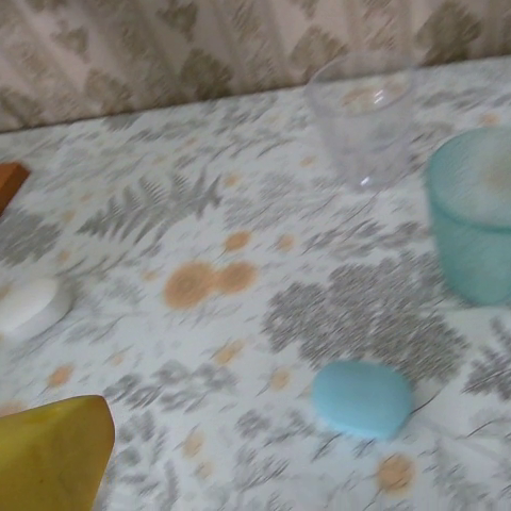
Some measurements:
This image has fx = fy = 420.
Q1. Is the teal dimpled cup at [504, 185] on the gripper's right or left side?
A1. right

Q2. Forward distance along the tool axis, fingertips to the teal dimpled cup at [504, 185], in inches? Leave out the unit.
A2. 5.9

